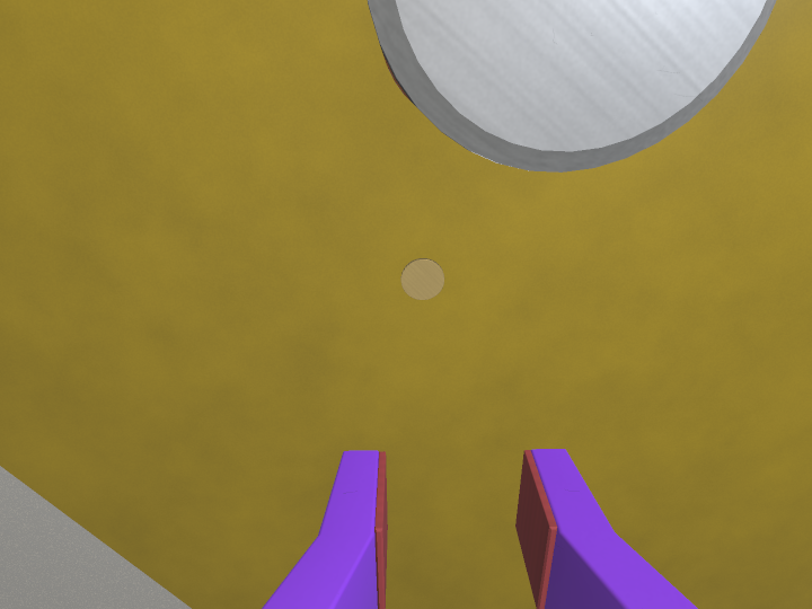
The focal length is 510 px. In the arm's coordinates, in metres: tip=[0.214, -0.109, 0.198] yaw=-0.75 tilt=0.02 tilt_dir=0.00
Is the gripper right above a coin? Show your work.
Coin: at (422, 279)
Going straight down, the gripper lands at: (421, 273)
Error right in the picture ≈ 0.001 m
Error up in the picture ≈ -0.002 m
Picture right, in the arm's axes = (cos(yaw), sin(yaw)) = (cos(-0.75), sin(-0.75)) = (0.732, -0.682)
Picture up, in the arm's axes = (-sin(yaw), cos(yaw)) = (0.682, 0.732)
Move = error right * picture right + error up * picture up = 0.001 * (0.732, -0.682) + (-0.002) * (0.682, 0.732) = (-0.001, -0.002) m
Target = tip + move = (0.214, -0.109) + (-0.001, -0.002) = (0.213, -0.111) m
Length of the move = sqrt((-0.001)^2 + (-0.002)^2) = 0.002 m
Lined up (within 0.02 m)? 0.002 < 0.02, so yes
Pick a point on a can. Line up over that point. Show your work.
Can: at (564, 71)
Going straight down, the gripper lands at: (421, 273)
Error right in the picture ≈ 0.015 m
Error up in the picture ≈ 0.077 m
Picture right, in the arm's axes = (cos(yaw), sin(yaw)) = (cos(-0.75), sin(-0.75)) = (0.732, -0.682)
Picture up, in the arm's axes = (-sin(yaw), cos(yaw)) = (0.682, 0.732)
Move = error right * picture right + error up * picture up = 0.015 * (0.732, -0.682) + 0.077 * (0.682, 0.732) = (0.063, 0.046) m
Target = tip + move = (0.214, -0.109) + (0.063, 0.046) = (0.277, -0.063) m
Length of the move = sqrt(0.063^2 + 0.046^2) = 0.078 m
Already lined up (within 0.02 m)? 0.078 >= 0.02, so no
